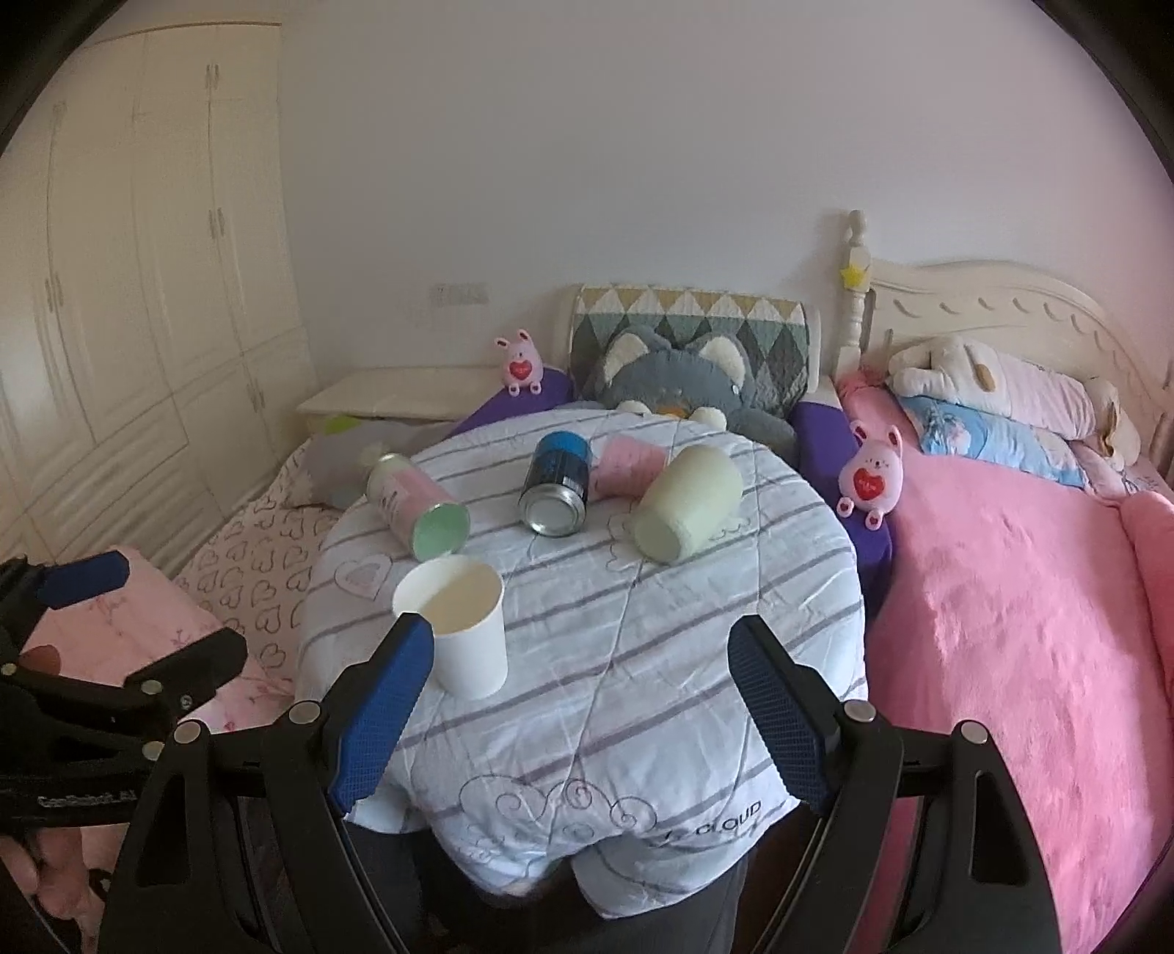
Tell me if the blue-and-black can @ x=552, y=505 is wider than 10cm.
no

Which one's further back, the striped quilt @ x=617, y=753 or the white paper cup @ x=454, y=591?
the white paper cup

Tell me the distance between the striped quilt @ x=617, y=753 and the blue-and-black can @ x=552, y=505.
approximately 23.2cm

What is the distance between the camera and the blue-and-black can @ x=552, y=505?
approximately 41.9cm

